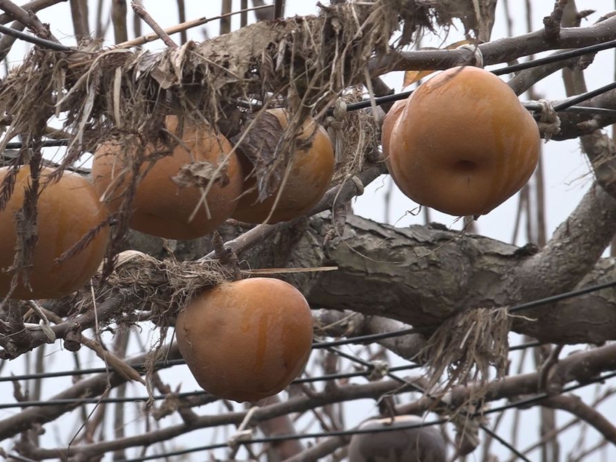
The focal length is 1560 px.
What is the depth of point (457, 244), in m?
1.22
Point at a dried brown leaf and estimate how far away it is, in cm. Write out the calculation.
Position in the image: (426, 73)
Edges: (402, 85), (472, 39)
Span in pixels = sqrt((472 - 402)**2 + (85 - 39)**2) = 84 px
Real span ~ 4.9 cm
Depth = focal length * real span / span in pixels = 1560 * 4.9 / 84 = 91.0 cm
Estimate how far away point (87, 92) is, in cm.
74.5
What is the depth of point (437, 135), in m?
0.75
